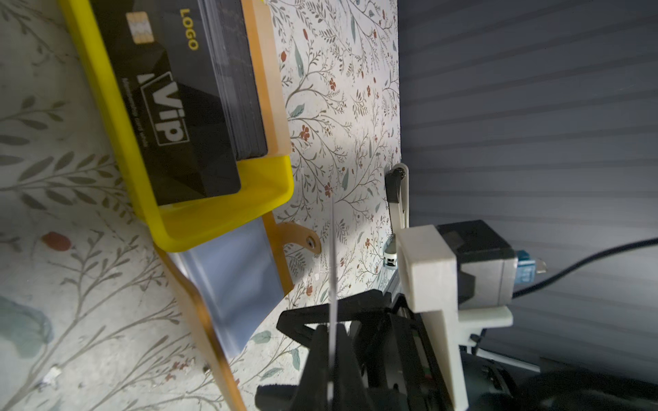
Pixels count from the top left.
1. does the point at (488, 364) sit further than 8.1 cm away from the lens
yes
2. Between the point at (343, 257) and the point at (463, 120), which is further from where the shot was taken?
the point at (463, 120)
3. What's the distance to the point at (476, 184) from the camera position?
roughly 57.2 cm
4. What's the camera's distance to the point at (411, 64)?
roughly 58.5 cm
